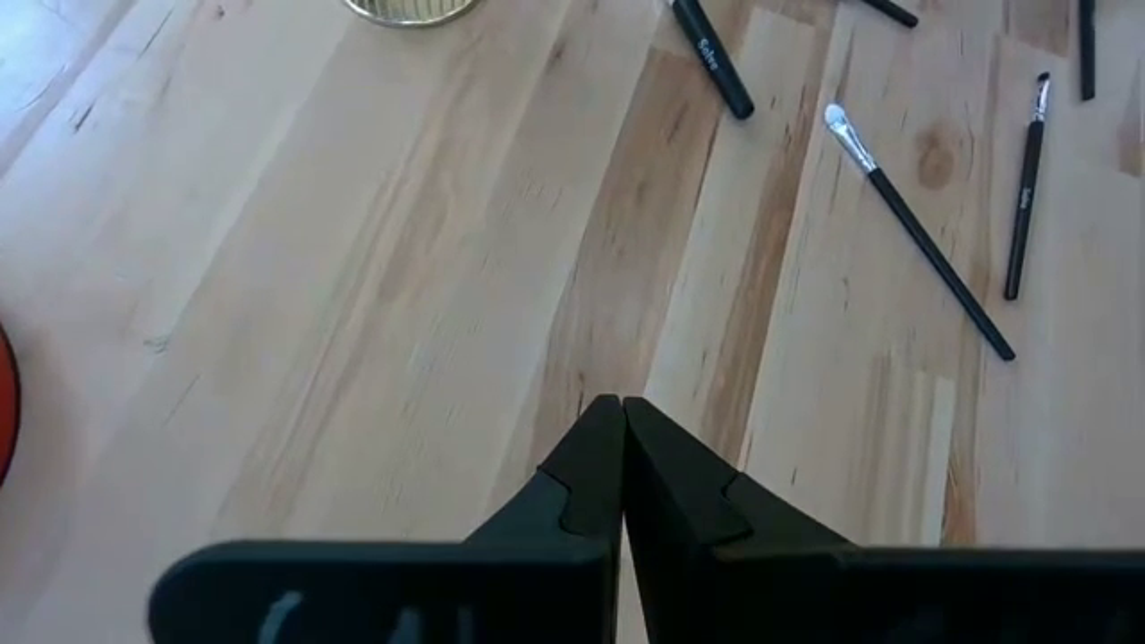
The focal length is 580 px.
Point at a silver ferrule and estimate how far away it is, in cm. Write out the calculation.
Location: (841, 126)
Endpoints: (828, 108), (869, 171)
Span in pixels = sqrt((869 - 828)^2 + (171 - 108)^2) = 75 px
Real span ≈ 3.8 cm
Depth = focal length * real span / span in pixels = 580 * 3.8 / 75 = 29.4 cm
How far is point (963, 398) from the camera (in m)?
0.25
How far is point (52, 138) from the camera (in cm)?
23.2
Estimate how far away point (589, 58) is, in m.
0.28
